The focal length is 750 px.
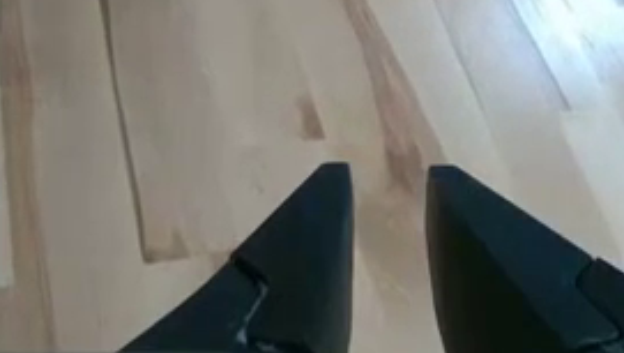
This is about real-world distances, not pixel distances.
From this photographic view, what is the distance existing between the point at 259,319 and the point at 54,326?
0.217 m

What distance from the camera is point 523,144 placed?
1.223 ft

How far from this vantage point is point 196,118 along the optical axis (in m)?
0.319

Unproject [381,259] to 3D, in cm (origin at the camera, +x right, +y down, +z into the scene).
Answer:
(2.9, 3.3, 31.7)

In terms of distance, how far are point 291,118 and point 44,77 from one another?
4.11 inches

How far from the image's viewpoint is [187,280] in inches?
11.28

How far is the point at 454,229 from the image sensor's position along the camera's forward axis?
87 mm

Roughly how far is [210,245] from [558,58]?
0.753 ft

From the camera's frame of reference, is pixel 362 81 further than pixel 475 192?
Yes

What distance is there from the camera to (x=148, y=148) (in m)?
0.305

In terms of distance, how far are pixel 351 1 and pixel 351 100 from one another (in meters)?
0.062

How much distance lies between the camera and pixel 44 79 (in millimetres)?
304

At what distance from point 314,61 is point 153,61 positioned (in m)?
0.076

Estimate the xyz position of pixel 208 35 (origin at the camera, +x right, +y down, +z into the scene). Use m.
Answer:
(-0.047, -0.064, 0.340)

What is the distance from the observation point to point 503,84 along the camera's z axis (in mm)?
387

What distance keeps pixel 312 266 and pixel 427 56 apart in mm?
316

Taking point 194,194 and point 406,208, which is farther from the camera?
point 406,208

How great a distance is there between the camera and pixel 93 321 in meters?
0.269

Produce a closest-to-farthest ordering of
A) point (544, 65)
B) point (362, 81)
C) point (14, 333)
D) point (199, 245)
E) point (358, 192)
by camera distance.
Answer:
point (14, 333) < point (199, 245) < point (358, 192) < point (362, 81) < point (544, 65)

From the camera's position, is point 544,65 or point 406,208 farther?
point 544,65

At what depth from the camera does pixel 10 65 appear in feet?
0.991

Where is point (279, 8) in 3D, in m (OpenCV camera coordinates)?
(-0.016, -0.082, 0.362)

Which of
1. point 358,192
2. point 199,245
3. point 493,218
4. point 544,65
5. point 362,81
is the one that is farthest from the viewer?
point 544,65
